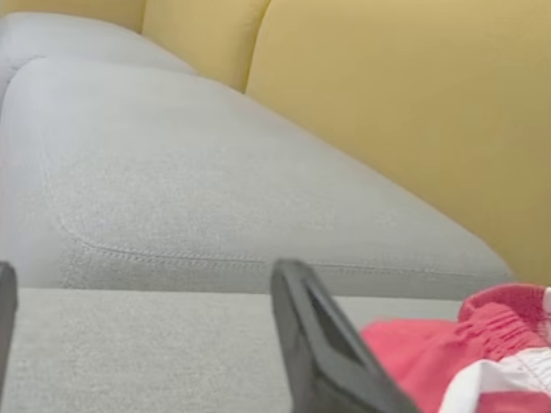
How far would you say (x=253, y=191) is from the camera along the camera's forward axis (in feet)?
2.446

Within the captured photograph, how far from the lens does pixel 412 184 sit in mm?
1061

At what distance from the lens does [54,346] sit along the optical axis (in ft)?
1.095

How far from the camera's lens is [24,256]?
0.632 metres

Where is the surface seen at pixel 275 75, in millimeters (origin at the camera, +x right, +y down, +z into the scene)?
(-5, -307, 1570)

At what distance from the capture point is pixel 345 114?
1266 mm

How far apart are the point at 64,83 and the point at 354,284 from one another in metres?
0.710

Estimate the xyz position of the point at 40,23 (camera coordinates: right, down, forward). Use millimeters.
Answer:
(-812, -645, 2163)

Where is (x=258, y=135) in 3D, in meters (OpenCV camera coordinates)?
(-0.029, -0.111, 1.030)

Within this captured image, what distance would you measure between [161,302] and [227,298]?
52 mm

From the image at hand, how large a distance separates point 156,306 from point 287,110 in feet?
3.684

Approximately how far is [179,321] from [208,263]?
0.726ft

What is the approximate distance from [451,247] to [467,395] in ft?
1.876

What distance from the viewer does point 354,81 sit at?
4.138 ft

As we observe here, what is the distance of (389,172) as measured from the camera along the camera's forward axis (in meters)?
1.113

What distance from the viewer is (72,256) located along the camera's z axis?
58.6 centimetres

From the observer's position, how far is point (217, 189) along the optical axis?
72.7cm
